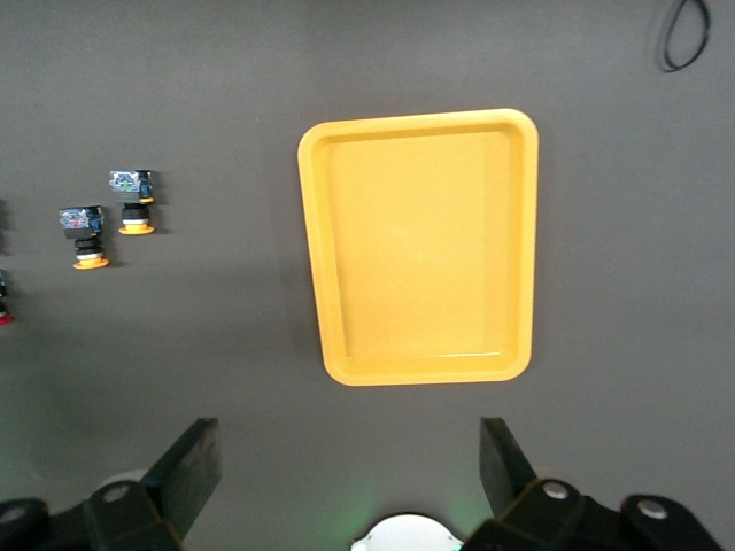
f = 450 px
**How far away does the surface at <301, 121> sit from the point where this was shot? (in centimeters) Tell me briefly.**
Roughly 51.8 cm.

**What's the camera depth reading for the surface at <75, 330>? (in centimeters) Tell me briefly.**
Somewhere near 63.3 cm.

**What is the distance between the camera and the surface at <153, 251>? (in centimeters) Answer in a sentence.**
Its depth is about 58.6 cm.

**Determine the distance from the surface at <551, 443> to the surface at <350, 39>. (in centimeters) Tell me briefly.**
59.3 cm

